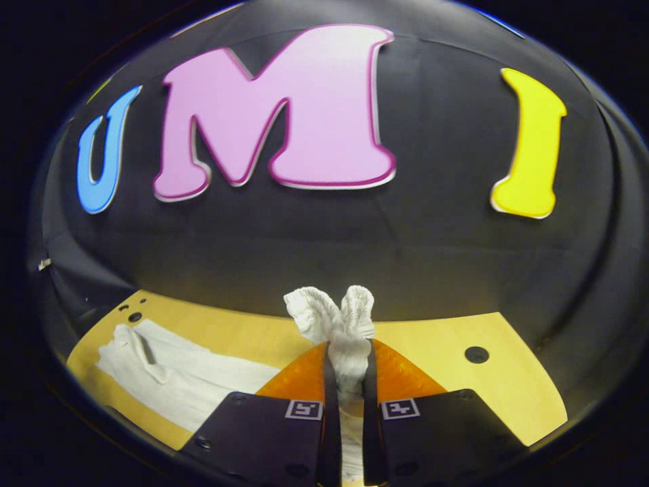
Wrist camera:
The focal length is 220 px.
(1) Give me the range from the camera to the spot at pixel x=333, y=228.
Solution: Its depth is about 309 mm.
(2) For this image, determine the depth of the spot at pixel x=498, y=226.
Solution: 278 mm or so.
(3) How far from the camera would you say the spot at pixel x=184, y=180 is?
Solution: Depth: 278 mm.
(4) Determine whether the spot at pixel x=353, y=281 is positioned at a distance of less than 610 mm from the camera. Answer yes or no.
Solution: Yes.
